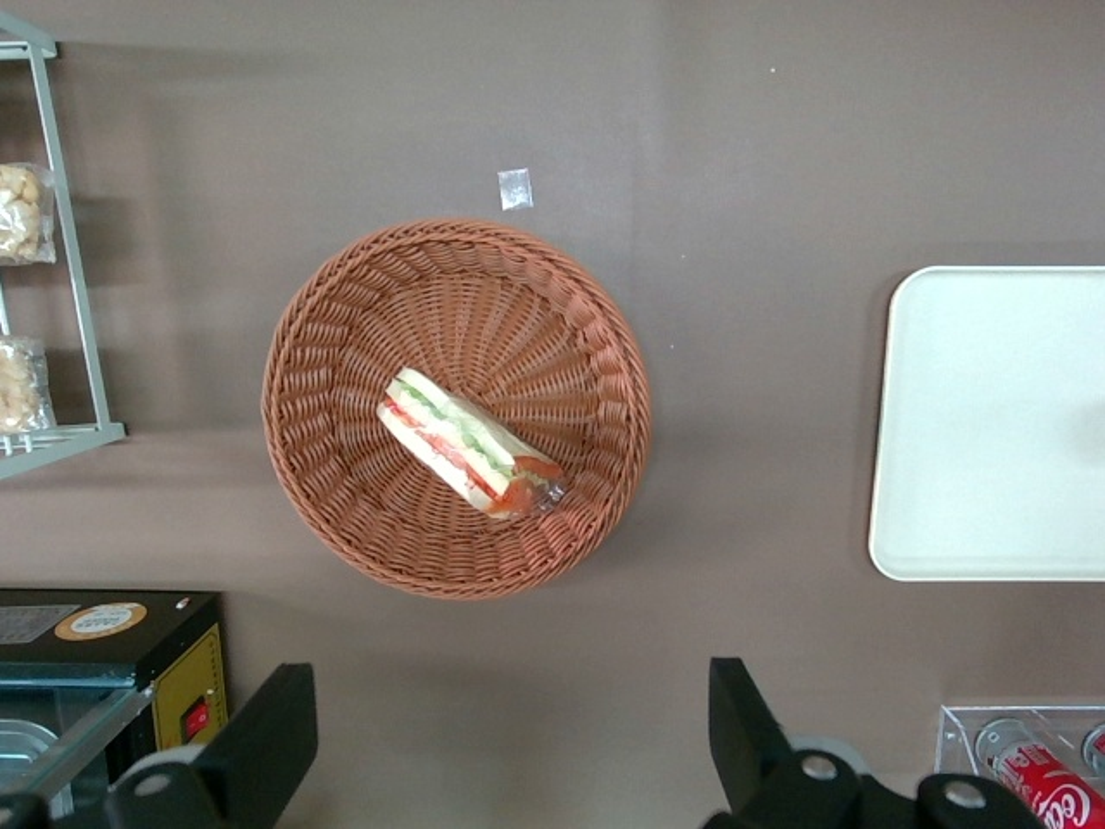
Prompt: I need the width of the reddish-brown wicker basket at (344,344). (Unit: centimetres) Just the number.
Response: 29.5

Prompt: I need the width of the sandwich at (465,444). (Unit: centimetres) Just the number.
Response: 5.4

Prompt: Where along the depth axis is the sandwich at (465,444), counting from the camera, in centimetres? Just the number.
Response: 46.4

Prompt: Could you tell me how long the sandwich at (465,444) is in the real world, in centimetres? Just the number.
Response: 16.4

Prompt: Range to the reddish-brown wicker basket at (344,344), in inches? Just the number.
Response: 21.3

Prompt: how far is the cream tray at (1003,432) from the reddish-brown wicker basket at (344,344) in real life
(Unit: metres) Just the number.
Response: 0.546

